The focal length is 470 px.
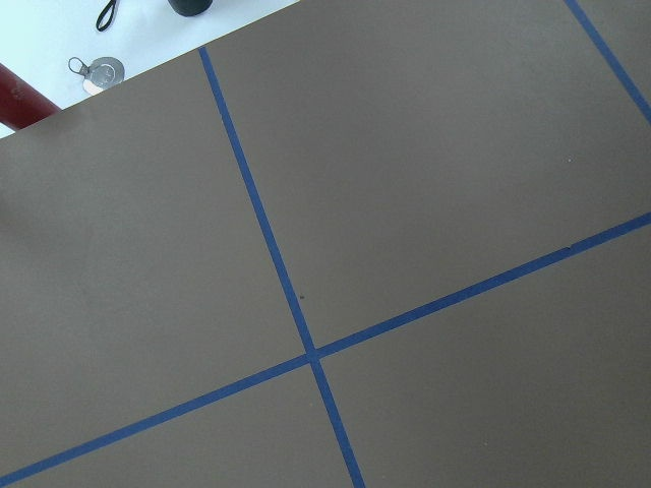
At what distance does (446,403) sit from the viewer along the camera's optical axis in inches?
17.35

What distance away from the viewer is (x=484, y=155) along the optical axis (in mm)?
492

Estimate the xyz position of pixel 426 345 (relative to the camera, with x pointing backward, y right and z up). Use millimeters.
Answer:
(-456, 98, -96)

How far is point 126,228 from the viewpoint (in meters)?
0.54

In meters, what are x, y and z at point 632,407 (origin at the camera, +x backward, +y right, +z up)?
(-0.413, 0.270, -0.142)

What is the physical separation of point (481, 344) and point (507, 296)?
0.05 m

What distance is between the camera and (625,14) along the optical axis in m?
0.50

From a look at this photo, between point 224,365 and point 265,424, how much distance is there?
0.07 meters

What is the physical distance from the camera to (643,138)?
0.47 meters

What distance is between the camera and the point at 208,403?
1.569 feet

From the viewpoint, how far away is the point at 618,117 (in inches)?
18.79

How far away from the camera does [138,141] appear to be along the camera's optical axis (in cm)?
56.9

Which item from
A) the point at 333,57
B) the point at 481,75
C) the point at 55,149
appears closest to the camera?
the point at 481,75

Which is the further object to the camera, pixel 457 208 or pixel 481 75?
pixel 481 75

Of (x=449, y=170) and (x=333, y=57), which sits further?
(x=333, y=57)

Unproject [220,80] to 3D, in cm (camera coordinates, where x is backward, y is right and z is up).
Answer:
(-57.1, -12.7, 20.0)

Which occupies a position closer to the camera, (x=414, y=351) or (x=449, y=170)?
(x=414, y=351)

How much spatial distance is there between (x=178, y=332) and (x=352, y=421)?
0.20m

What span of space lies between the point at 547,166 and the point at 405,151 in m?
0.14

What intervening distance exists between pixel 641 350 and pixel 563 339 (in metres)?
0.07

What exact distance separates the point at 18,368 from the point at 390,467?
416 mm

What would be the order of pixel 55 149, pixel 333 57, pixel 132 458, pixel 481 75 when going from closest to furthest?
1. pixel 132 458
2. pixel 481 75
3. pixel 333 57
4. pixel 55 149

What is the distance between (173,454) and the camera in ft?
1.55
